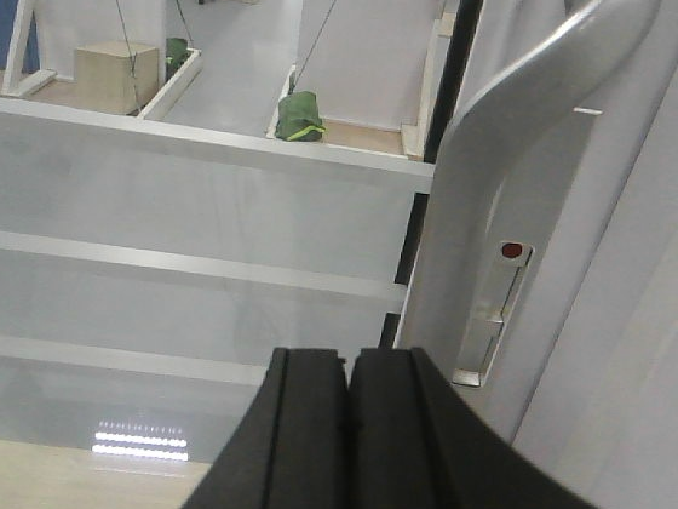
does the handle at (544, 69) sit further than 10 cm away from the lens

Yes

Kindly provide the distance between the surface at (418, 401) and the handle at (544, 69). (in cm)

13

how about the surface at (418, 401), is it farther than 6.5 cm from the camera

Yes

